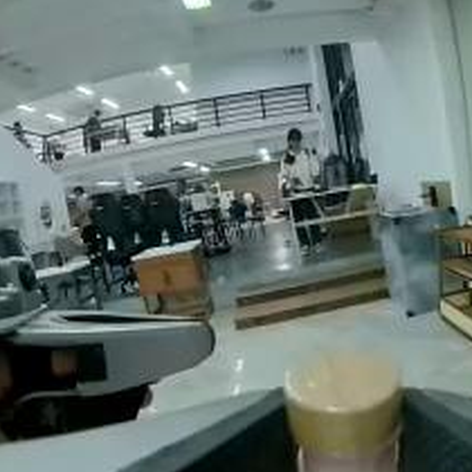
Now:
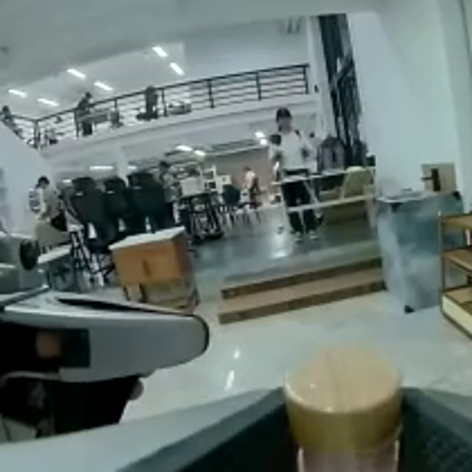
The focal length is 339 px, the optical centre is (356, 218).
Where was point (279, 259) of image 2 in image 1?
[287, 270]
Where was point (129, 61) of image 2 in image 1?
[136, 80]
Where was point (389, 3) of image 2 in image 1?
[390, 34]
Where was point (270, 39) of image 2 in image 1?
[275, 60]
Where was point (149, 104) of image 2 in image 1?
[156, 122]
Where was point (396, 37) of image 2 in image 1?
[396, 65]
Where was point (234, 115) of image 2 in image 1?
[239, 133]
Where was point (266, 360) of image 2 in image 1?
[275, 363]
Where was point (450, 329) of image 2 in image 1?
[448, 329]
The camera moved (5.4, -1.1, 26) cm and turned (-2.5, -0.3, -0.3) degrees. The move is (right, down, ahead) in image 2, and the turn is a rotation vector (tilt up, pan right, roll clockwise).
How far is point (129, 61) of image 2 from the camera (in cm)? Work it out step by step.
Match in image 1: (136, 80)
Lens distortion: too large to triangulate
Depth by eye ≈ 390.4 cm
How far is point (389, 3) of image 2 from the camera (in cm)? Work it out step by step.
Match in image 1: (390, 34)
Lens distortion: too large to triangulate
Depth by eye ≈ 271.9 cm
